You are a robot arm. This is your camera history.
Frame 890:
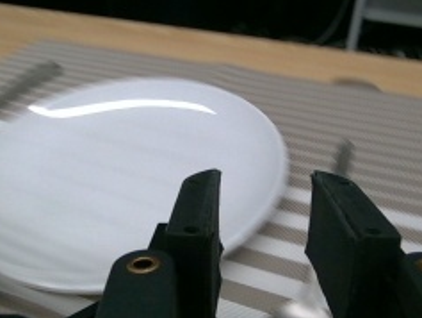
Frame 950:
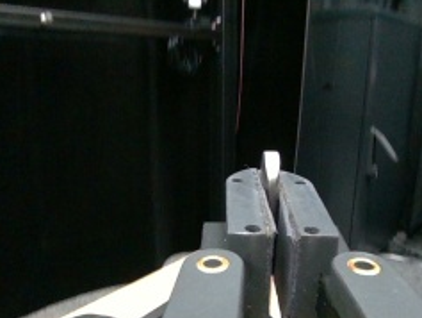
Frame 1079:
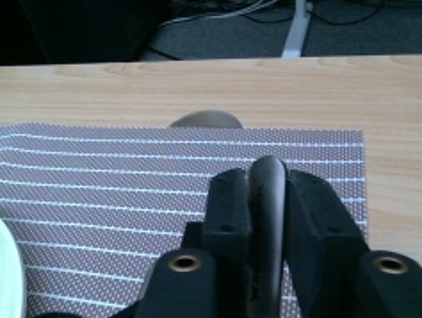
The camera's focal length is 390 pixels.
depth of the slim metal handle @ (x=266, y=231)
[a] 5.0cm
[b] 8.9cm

[b] 8.9cm

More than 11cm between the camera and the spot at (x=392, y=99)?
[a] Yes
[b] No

[a] Yes

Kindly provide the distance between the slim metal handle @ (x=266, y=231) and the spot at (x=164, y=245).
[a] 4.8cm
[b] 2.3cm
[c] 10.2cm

[c] 10.2cm

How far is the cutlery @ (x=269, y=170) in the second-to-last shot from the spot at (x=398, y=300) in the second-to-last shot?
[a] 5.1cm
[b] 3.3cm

[a] 5.1cm

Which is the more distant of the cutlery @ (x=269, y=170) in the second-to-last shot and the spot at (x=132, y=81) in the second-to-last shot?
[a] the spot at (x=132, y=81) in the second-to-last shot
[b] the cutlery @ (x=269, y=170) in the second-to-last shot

[a] the spot at (x=132, y=81) in the second-to-last shot

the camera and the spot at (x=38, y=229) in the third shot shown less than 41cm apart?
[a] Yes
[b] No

[a] Yes

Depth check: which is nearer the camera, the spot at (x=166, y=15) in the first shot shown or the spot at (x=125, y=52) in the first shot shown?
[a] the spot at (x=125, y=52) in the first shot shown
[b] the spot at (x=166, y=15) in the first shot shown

[a] the spot at (x=125, y=52) in the first shot shown

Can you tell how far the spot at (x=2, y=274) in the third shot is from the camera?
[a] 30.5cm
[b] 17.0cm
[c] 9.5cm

[b] 17.0cm

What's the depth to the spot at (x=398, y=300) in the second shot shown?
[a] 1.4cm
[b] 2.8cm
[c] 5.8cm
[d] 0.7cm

[c] 5.8cm

